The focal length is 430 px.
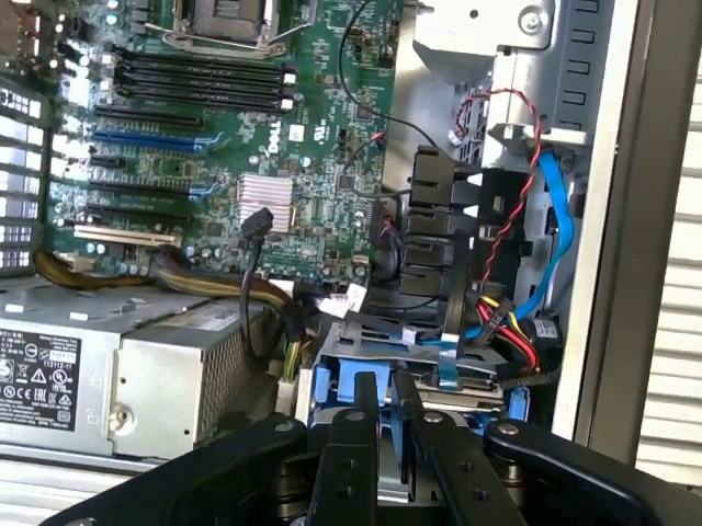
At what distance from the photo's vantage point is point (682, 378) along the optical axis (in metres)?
0.39

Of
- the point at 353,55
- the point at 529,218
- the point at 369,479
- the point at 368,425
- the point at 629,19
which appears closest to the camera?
the point at 369,479

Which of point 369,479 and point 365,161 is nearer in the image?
point 369,479

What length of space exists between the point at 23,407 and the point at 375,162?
0.29 meters

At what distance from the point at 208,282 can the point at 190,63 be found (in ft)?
0.65

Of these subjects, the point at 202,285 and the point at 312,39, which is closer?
the point at 202,285

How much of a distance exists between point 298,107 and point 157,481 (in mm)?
330

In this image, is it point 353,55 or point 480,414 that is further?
point 353,55

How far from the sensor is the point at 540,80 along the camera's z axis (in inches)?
10.74

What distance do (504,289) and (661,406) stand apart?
251 millimetres

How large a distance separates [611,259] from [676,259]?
23.8cm

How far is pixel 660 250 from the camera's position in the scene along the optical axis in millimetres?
209

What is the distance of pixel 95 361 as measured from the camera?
0.737ft

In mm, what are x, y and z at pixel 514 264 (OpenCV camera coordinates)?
(105, -2, 276)

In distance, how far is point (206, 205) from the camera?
1.211 ft

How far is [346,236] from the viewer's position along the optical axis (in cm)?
36.7

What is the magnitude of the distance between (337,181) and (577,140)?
0.20 metres

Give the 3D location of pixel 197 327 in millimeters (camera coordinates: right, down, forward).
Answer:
(-95, 37, 268)

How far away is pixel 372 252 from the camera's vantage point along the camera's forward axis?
36.7 cm

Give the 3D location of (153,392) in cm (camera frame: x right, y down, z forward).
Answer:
(-10.4, 6.6, 22.6)

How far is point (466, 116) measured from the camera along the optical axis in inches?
13.92

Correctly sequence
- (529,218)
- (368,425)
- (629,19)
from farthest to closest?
(529,218) → (629,19) → (368,425)

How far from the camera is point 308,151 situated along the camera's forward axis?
1.193 ft
